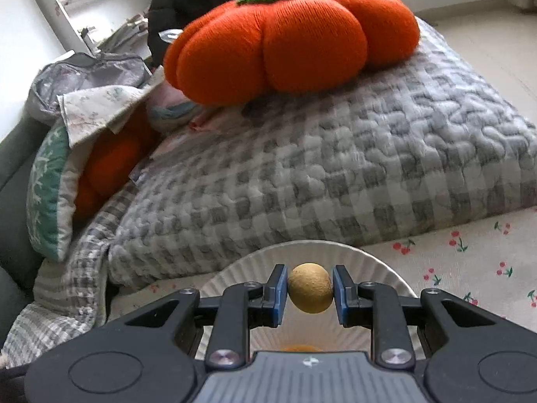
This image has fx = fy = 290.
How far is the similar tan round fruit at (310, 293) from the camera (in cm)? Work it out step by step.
Physical span: about 2.3 cm
Endpoints: (310, 263), (310, 313)
Span in pixels = 313 - 263 = 50 px
Distance from the camera = focal length * physical span / span in pixels = 290 * 2.3 / 50 = 13.3 cm
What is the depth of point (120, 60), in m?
0.737
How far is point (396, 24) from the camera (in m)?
0.274
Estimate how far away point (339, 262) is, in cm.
19.0
